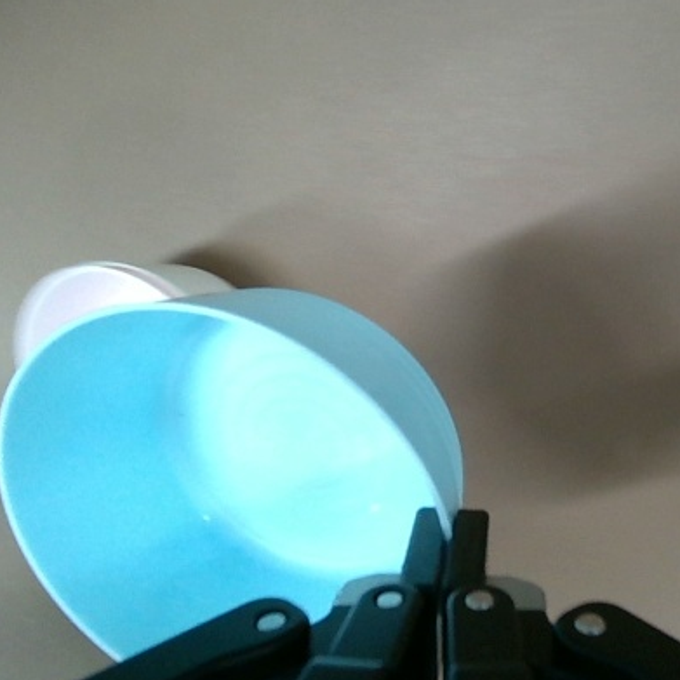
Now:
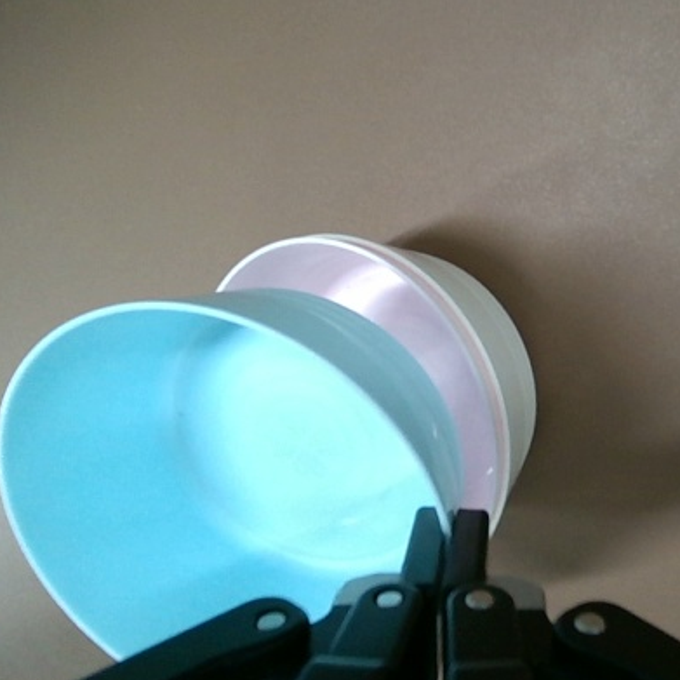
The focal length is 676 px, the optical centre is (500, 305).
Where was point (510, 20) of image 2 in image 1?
[243, 111]
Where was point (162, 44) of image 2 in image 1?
out of view
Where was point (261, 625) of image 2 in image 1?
on the gripper
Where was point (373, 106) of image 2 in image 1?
[152, 162]
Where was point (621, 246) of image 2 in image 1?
[325, 270]
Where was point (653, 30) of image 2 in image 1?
[333, 130]
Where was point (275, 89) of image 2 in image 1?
[75, 140]
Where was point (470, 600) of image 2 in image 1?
on the gripper
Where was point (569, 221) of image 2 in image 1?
[292, 252]
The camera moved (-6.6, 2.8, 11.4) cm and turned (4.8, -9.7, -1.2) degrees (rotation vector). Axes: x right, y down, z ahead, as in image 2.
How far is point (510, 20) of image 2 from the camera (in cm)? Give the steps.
In image 1: (243, 111)
Lens distortion: small
With the camera's turn undone = (243, 111) rotated by (-4.8, 9.7, 1.2) degrees = (374, 175)
Disparity in y = 175 - 20 = 155 px
Pixels from centre = 175 - 305 = -130 px
Depth = (focal length · move down - pixels from centre · move ahead) / disparity = (676 · 2.8 - (-130) · 11.4) / 155 = (1892.8 - (-1482)) / 155 = 3374.8 / 155 = 21.8 cm
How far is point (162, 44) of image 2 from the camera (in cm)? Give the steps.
In image 1: out of view, so can't triangulate
Estimated depth ≈ 29.4 cm
